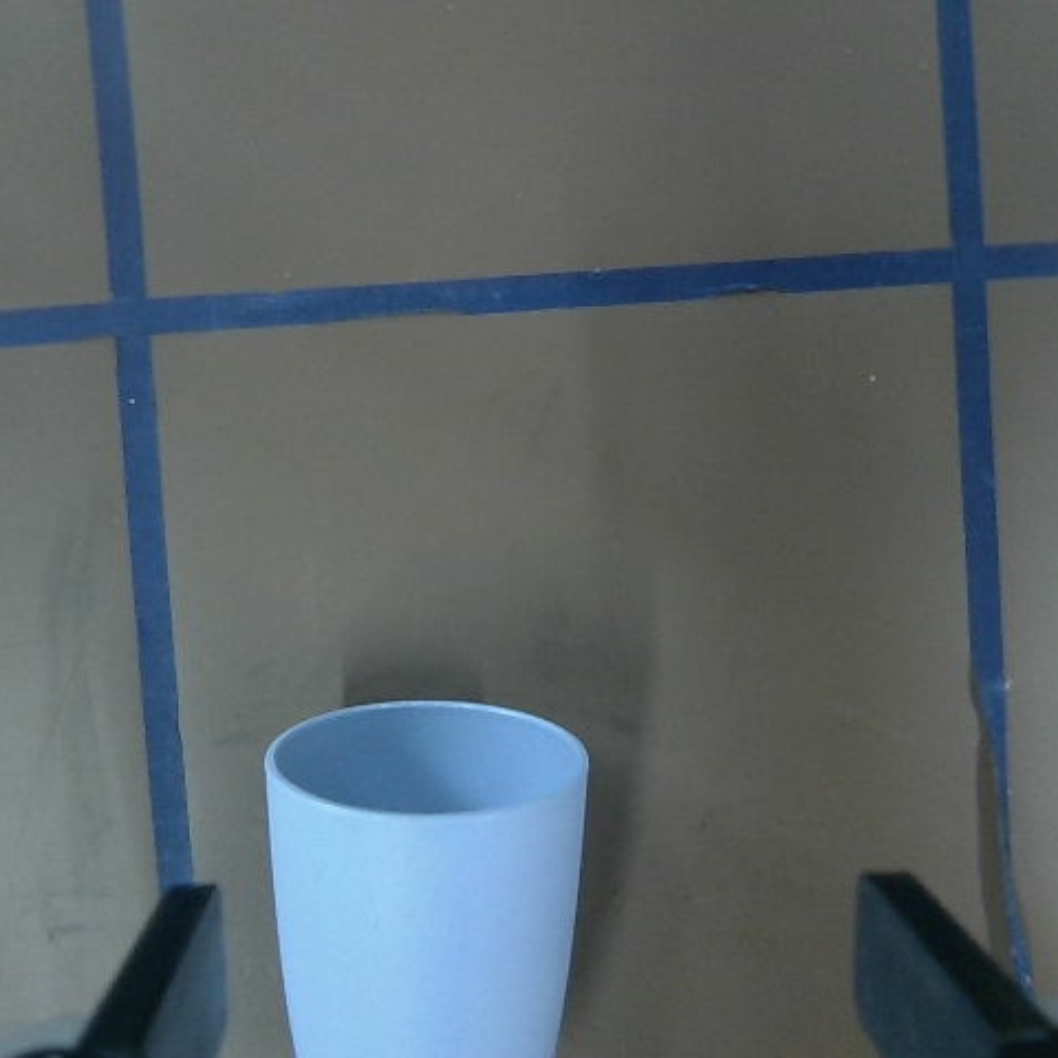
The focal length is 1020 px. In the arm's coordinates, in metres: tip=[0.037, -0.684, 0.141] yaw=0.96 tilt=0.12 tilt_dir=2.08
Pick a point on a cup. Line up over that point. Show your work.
Cup: pixel (419, 959)
Spot straight below the gripper: (500, 803)
Error right in the image ≈ -0.018 m
Error up in the image ≈ -0.034 m
Image right, in the arm's axes = (cos(yaw), sin(yaw)) = (cos(0.96), sin(0.96)) = (0.574, 0.819)
Image up, in the arm's axes = (-sin(yaw), cos(yaw)) = (-0.819, 0.574)
Move = error right × image right + error up × image up = -0.018 × (0.574, 0.819) + (-0.034) × (-0.819, 0.574) = (0.018, -0.034) m
Target = tip + move = (0.037, -0.684) + (0.018, -0.034) = (0.055, -0.718) m
Distance to move = √(0.018² + (-0.034)²) = 0.038 m
Lined up to begin with (within 0.02 m)? 0.038 ≥ 0.02, so no
